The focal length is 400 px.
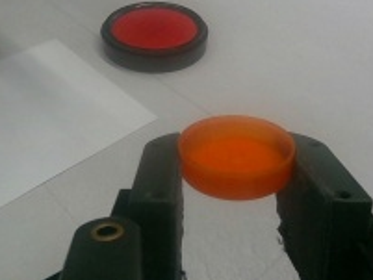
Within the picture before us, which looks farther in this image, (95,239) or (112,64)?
(112,64)

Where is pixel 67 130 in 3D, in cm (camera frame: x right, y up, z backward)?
(-6.1, 0.5, -20.9)

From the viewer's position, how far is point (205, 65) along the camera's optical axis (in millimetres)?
254

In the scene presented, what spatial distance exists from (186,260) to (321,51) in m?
0.181

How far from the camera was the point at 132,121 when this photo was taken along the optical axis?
21.5 centimetres

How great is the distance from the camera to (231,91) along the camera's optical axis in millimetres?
235

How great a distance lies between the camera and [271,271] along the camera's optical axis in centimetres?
15.5

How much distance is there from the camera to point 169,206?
6.7 centimetres

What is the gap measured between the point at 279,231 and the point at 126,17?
6.95 inches

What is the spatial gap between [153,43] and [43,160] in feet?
0.328

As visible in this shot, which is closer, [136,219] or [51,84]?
[136,219]

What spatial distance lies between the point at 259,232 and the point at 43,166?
103 mm

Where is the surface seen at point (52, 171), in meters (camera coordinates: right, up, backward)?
(-0.062, -0.015, -0.189)

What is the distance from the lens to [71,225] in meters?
0.168

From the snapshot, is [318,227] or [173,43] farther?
[173,43]

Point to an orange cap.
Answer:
(236, 154)

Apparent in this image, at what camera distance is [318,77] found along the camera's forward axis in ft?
0.817

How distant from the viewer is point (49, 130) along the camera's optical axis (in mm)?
208
